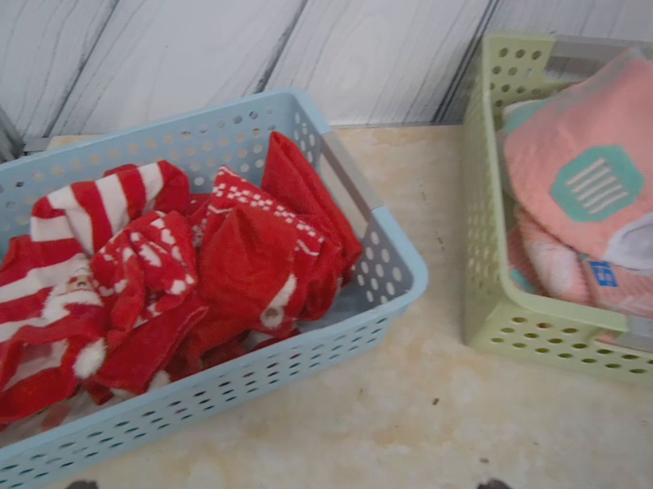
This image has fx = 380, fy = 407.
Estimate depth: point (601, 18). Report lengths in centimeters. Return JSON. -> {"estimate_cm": 43.2}
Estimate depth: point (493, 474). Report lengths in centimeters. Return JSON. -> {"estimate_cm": 25.0}
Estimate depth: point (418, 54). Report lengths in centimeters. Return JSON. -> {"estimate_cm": 43.1}
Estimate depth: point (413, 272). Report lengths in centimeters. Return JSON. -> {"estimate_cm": 23.4}
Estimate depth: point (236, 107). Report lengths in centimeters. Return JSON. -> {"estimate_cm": 32.4}
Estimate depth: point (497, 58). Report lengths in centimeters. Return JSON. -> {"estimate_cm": 41.4}
